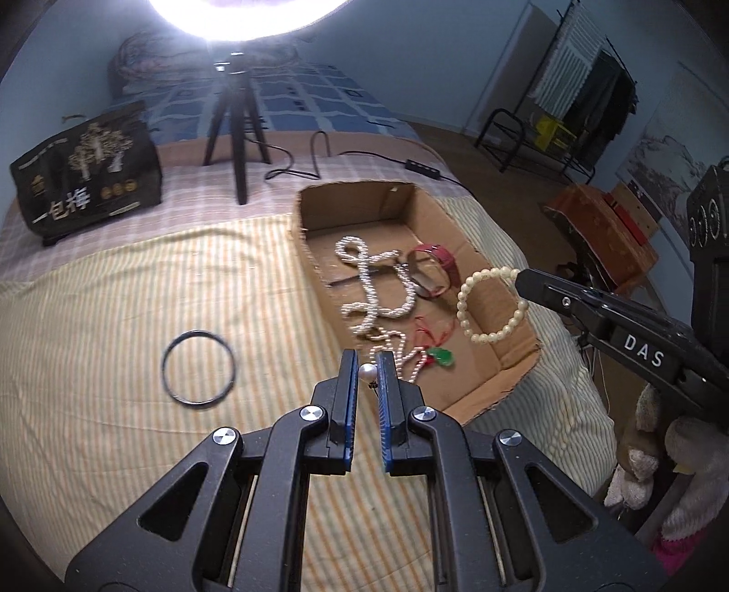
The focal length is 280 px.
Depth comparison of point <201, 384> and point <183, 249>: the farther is point <183, 249>.
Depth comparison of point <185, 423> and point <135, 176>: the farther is point <135, 176>.
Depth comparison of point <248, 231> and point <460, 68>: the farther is point <460, 68>.
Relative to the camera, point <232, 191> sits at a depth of three hundred forty-five millimetres.
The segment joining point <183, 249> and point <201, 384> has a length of one hundred fifty-five millimetres.
